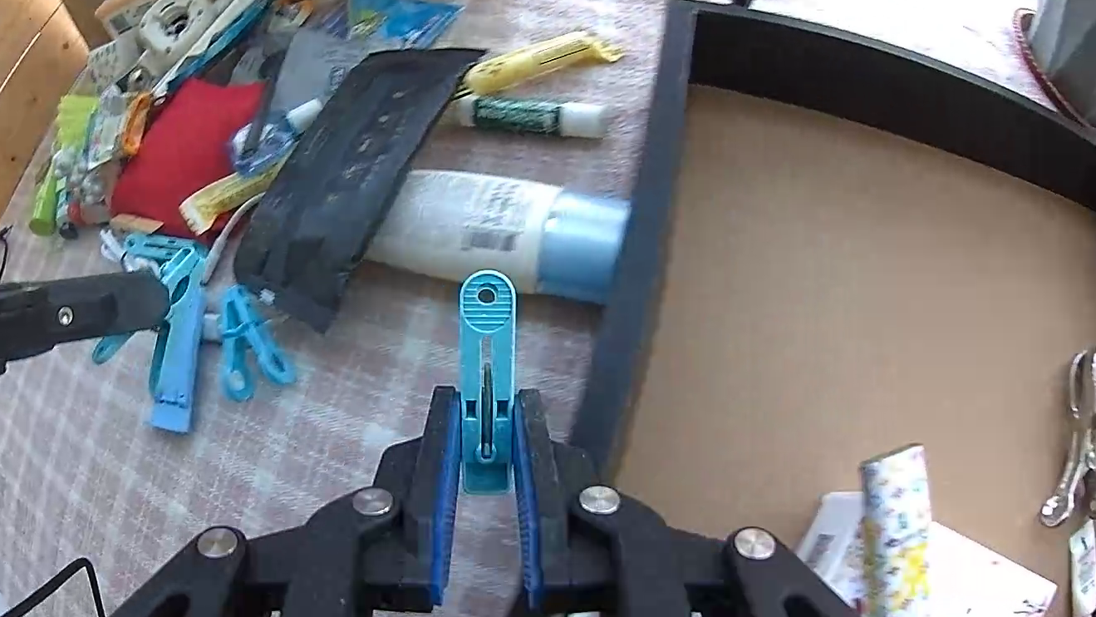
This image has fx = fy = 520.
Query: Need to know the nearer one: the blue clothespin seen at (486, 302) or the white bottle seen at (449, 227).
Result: blue clothespin
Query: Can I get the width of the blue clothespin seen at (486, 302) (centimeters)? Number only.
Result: 1.3
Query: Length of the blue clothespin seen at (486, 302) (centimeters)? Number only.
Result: 5.3
